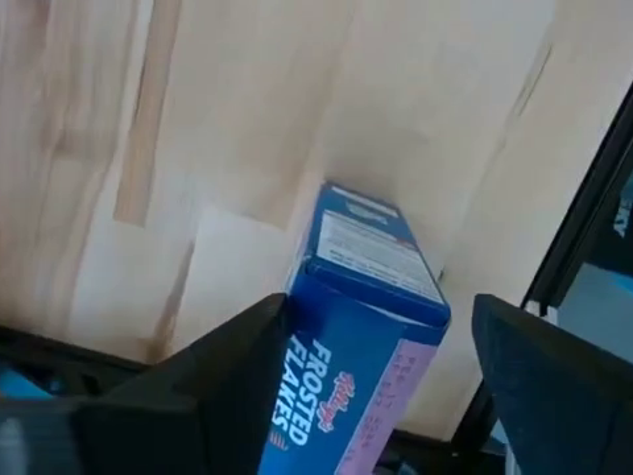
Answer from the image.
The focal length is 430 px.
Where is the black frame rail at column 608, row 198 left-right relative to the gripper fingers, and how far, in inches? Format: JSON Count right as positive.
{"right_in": 4.9}
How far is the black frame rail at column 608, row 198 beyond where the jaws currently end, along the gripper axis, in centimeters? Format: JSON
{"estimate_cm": 11.8}
